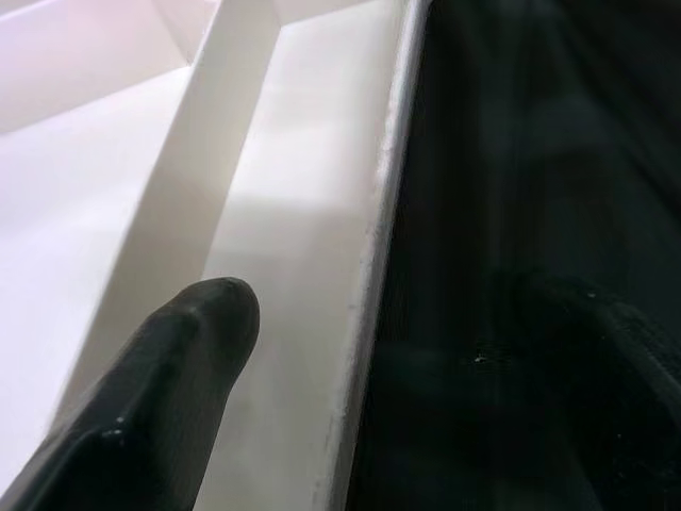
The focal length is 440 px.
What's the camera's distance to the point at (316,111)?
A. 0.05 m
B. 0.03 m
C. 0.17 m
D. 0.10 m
C. 0.17 m
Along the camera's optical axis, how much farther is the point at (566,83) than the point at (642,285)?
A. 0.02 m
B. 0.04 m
B. 0.04 m
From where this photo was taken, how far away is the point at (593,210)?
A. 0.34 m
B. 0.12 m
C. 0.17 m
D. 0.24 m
B. 0.12 m
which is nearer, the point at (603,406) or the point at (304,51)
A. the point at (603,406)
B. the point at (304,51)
A. the point at (603,406)
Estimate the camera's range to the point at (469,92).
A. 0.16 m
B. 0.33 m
A. 0.16 m
